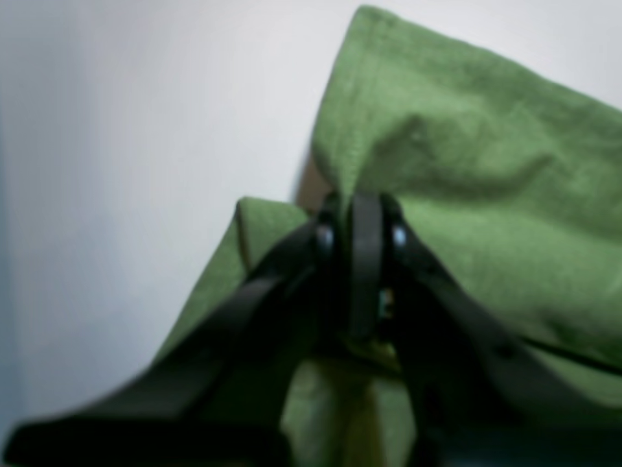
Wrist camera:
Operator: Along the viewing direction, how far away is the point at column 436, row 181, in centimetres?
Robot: Looks like 13.4cm.
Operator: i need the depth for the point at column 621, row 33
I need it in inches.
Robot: It's roughly 5.7in from the lens.
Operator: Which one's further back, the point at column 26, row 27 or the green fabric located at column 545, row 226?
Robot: That's the point at column 26, row 27.
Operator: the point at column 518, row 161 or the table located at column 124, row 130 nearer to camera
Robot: That's the point at column 518, row 161.
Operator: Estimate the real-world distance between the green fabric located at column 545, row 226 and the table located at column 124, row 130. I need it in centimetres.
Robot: That's roughly 18.6cm.
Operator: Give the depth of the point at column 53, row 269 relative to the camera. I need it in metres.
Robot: Roughly 0.162m from the viewpoint.
